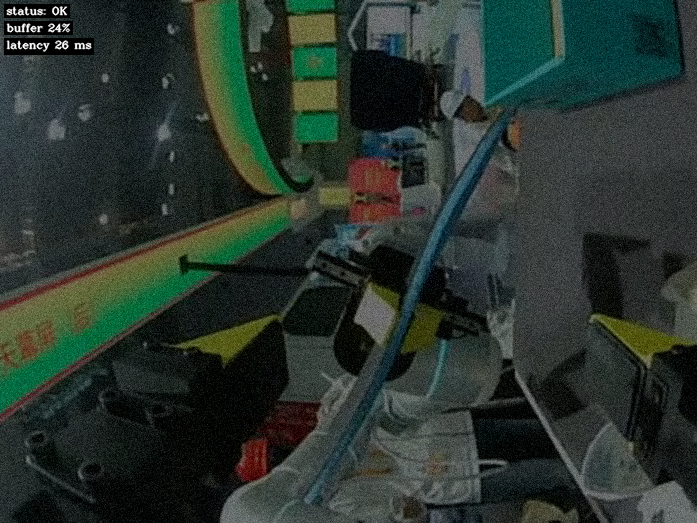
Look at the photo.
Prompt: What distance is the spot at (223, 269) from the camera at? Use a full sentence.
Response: In this image, the depth of the spot at (223, 269) is roughly 7.6 metres.

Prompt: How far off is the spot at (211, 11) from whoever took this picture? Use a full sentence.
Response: Measured from the camera, the spot at (211, 11) is 6.5 metres away.

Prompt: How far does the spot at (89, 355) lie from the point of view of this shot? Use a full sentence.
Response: From where the picture was taken, the spot at (89, 355) is about 5.4 metres away.

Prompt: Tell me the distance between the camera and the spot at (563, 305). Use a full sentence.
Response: In camera coordinates, the spot at (563, 305) has a depth of 0.7 metres.

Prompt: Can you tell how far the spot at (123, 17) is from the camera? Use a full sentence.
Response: From the lens, the spot at (123, 17) is about 5.2 metres away.

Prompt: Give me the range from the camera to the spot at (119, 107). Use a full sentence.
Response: The spot at (119, 107) sits 5.7 metres from the camera.

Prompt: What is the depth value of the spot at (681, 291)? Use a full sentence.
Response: The distance from the camera to the spot at (681, 291) is 0.2 metres.

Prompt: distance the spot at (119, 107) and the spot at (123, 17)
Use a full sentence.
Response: As the crow flies, the spot at (119, 107) to the spot at (123, 17) is 1.4 metres.

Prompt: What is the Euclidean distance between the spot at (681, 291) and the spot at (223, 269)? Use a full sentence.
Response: The 3D distance between the spot at (681, 291) and the spot at (223, 269) comes to 7.8 metres.

